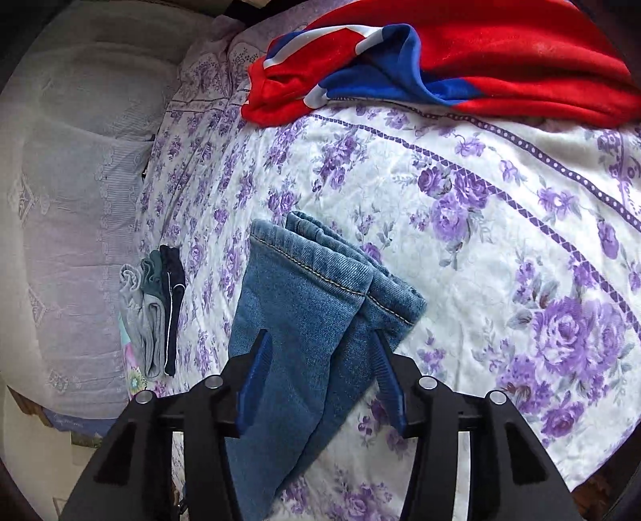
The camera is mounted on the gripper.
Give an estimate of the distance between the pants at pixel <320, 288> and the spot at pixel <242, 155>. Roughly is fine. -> Between the pants at pixel <320, 288> and the spot at pixel <242, 155>, the distance is 26 cm.
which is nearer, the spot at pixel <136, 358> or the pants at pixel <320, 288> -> From the camera's viewpoint, the closer of the spot at pixel <136, 358> and the pants at pixel <320, 288> is the pants at pixel <320, 288>.
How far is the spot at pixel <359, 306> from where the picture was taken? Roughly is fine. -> The distance between the lens and the spot at pixel <359, 306> is 13 cm.
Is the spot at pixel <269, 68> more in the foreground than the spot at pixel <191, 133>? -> yes
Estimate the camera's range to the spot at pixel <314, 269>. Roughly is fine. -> The spot at pixel <314, 269> has a depth from the camera of 15 cm.
